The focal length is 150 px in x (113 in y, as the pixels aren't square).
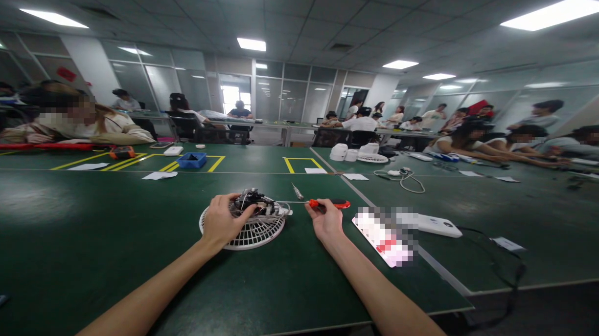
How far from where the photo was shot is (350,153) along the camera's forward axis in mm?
1067

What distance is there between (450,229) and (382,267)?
0.265m

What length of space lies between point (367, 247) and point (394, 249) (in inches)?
2.34

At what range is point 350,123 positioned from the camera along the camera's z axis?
2883 millimetres

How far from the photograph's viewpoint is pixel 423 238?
16.39 inches

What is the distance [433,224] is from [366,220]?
0.191 metres

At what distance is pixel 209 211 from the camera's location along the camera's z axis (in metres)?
0.302

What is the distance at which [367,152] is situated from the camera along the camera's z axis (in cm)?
109.2

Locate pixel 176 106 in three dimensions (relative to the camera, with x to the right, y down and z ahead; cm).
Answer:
(-183.3, -123.2, 221.9)

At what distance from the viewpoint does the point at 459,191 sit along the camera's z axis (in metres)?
0.778

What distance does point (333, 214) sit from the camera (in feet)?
1.104

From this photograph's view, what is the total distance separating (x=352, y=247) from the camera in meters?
0.291

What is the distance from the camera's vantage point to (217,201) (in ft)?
1.024

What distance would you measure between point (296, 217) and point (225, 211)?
0.224m

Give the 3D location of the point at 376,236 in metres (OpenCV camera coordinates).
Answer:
(0.170, 0.203, 0.350)

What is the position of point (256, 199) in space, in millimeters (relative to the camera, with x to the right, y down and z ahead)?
(-101, 99, 355)

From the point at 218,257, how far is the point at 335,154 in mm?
942
